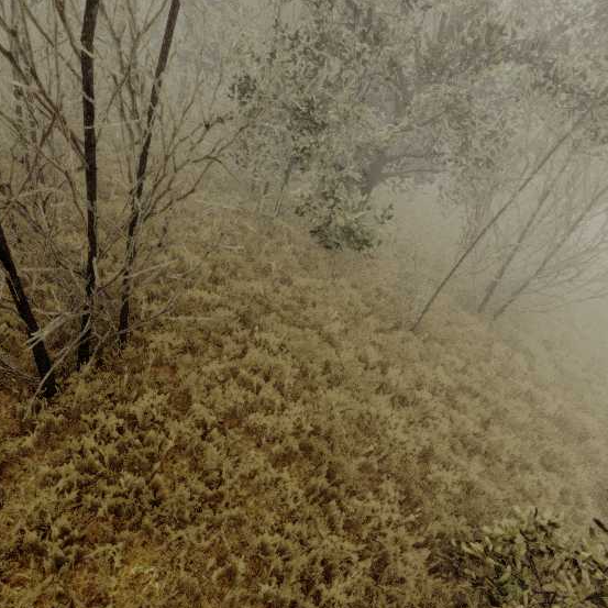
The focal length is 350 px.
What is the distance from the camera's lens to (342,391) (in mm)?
6598

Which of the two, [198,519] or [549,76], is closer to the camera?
[198,519]

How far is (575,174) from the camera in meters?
9.57

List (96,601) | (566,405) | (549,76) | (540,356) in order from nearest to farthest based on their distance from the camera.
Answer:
(96,601) < (549,76) < (566,405) < (540,356)

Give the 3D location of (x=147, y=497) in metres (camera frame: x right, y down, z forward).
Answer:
(-1.84, 2.28, 4.10)

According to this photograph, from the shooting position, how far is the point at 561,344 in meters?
12.2

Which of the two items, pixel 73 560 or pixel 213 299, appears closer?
pixel 73 560

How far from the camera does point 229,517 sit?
4.41 meters

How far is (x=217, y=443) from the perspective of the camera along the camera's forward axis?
4949 mm

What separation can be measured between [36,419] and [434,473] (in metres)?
5.74

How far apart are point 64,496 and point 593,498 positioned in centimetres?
895

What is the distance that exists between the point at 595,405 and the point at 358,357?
6.93 m

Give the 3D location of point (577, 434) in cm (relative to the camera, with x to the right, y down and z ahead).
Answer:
(663, 318, 834)

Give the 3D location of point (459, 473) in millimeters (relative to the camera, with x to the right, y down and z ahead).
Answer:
(2556, 2799, 5689)

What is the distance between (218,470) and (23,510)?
213cm

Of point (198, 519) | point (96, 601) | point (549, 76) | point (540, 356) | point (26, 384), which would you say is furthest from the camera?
point (540, 356)

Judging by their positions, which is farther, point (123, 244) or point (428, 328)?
point (428, 328)

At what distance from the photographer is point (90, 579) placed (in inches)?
140

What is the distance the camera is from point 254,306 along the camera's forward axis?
292 inches

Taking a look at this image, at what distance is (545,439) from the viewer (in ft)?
23.9

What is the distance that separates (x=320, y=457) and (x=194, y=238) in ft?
20.2

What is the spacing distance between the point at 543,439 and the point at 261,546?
6.67 metres

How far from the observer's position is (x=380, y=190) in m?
21.4
